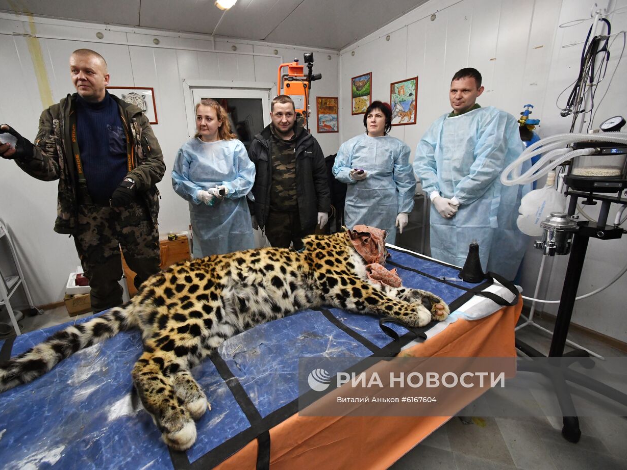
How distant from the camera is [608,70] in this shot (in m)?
2.25

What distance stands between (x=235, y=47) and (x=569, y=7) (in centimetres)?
339

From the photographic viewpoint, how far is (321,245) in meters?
1.91

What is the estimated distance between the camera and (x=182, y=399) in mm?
986

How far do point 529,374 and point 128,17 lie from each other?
15.8 feet

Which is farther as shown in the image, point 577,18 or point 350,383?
point 577,18

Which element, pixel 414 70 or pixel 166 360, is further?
pixel 414 70

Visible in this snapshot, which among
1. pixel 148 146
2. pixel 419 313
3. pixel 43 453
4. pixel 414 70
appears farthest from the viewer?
pixel 414 70

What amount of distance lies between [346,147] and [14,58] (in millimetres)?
3448

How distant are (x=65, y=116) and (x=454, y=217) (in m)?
3.00

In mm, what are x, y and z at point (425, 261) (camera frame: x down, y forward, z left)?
(197, 2196, -833)

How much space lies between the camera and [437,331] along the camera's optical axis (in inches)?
55.0

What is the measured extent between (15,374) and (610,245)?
380 centimetres

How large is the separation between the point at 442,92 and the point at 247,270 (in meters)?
3.12

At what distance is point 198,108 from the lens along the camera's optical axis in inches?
96.7

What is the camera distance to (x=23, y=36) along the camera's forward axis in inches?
106

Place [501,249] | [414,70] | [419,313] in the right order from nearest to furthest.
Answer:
[419,313]
[501,249]
[414,70]

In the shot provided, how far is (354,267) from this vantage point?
186cm

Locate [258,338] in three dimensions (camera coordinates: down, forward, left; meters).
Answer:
(0.51, 1.39, 0.27)

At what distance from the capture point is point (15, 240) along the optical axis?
2.95 m

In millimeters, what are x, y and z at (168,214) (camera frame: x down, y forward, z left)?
(-268, 3700, 1941)

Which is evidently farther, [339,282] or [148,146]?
[148,146]

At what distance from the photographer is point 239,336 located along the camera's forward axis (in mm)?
1405
